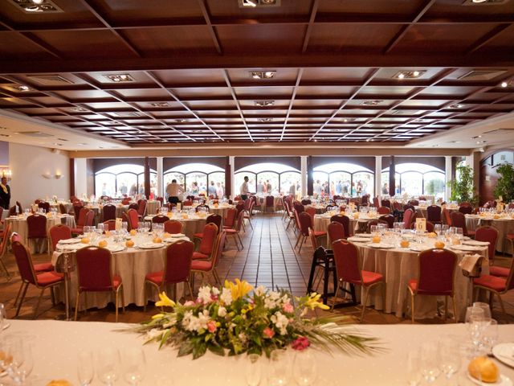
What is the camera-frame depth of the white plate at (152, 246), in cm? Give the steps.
Opposite edges: (138, 247), (164, 244)
Physical span across the line of sight ≈ 35.1 cm
Apparent span = √((164 - 138)² + (247 - 244)²) = 26 px
Focal length ≈ 390 px
Distance from the camera = focal length · physical span / apparent span = 390 · 35.1 / 26 = 526.5 cm
